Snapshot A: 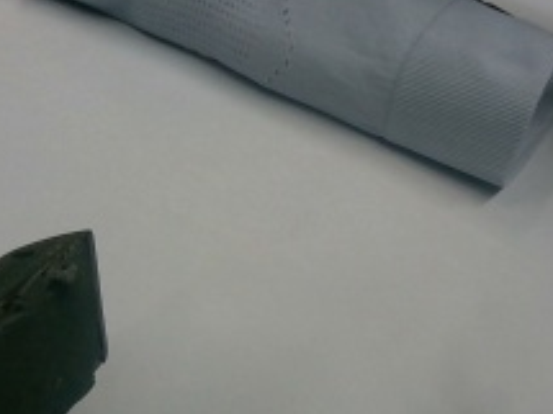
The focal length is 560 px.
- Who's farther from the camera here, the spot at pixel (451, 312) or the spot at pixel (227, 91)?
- the spot at pixel (227, 91)
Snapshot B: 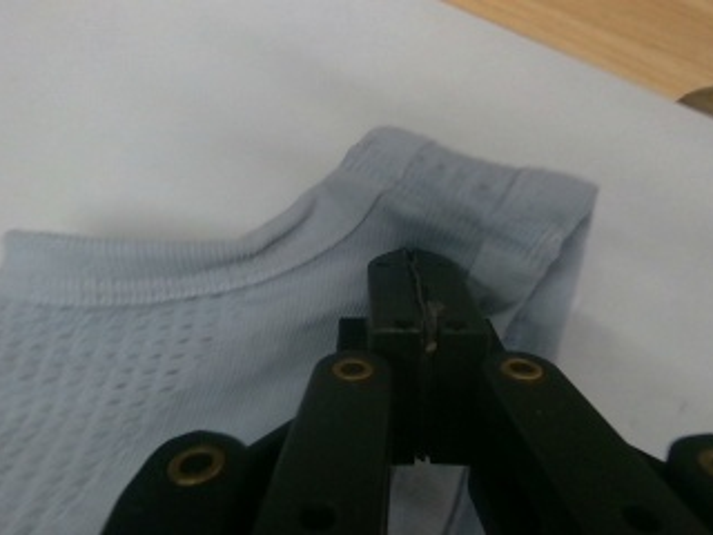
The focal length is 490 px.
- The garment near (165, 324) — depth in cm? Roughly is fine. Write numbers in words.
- eleven centimetres
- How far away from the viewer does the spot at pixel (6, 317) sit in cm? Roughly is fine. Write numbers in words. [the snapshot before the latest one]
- seven centimetres
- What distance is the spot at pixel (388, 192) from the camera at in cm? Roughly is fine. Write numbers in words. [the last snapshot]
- eleven centimetres
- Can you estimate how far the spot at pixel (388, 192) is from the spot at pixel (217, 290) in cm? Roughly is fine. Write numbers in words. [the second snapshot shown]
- five centimetres
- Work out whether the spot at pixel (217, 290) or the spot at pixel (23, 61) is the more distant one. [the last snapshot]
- the spot at pixel (23, 61)
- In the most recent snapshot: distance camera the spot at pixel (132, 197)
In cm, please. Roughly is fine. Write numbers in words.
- thirteen centimetres
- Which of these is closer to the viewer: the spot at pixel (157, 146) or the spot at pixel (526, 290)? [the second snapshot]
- the spot at pixel (526, 290)
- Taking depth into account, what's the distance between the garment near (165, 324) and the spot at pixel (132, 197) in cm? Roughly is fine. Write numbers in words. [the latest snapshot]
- five centimetres
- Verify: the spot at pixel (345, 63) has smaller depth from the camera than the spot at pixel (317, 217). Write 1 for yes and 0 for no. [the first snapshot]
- 0
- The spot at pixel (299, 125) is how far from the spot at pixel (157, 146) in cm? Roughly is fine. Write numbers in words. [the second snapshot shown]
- four centimetres
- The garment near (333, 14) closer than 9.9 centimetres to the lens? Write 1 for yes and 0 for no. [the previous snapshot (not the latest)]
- 0
